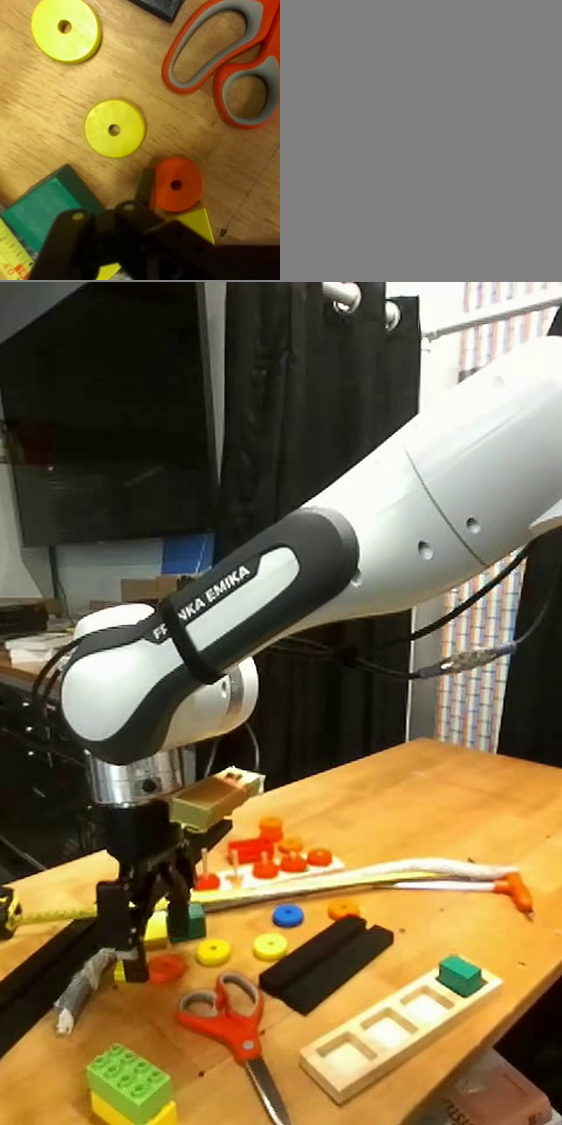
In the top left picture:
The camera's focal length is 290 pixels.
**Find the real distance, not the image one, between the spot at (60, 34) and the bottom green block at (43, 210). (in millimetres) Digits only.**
99

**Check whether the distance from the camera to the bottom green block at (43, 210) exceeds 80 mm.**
Yes

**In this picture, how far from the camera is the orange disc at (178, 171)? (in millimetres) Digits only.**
182

